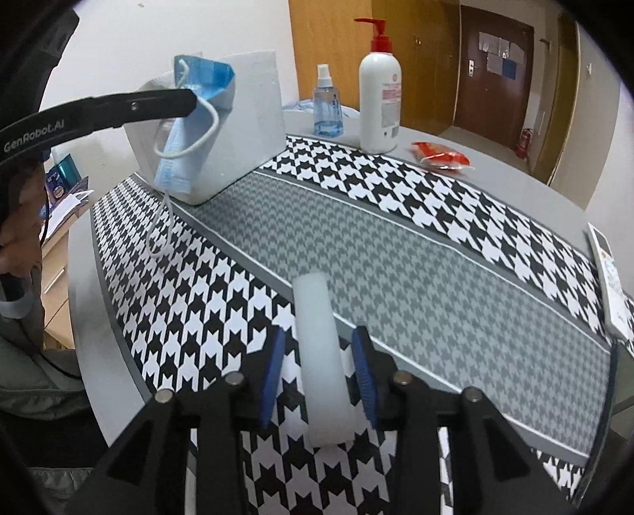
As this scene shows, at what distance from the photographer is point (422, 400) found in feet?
0.211

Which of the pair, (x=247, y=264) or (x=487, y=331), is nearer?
(x=487, y=331)

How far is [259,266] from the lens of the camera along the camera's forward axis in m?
0.184

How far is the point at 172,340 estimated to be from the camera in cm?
14.6

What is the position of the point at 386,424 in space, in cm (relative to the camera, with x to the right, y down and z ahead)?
(2.1, 4.7, 6.2)

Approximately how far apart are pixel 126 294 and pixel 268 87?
0.283 m

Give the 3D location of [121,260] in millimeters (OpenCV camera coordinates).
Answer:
(-222, -11, 210)

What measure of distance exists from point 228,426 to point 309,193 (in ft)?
0.752

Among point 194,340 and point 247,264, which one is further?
point 247,264

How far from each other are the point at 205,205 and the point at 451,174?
0.304 m

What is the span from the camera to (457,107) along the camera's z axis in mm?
2447

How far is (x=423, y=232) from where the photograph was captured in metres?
0.196

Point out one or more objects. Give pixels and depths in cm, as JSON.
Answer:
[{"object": "table runner", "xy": [396, 238], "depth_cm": 19.2}]

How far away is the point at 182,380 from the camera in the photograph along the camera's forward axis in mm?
127

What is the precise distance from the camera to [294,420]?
0.112 m

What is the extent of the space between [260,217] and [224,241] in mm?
43

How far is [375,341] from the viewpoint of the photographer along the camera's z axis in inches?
5.43

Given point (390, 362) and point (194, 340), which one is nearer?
point (390, 362)
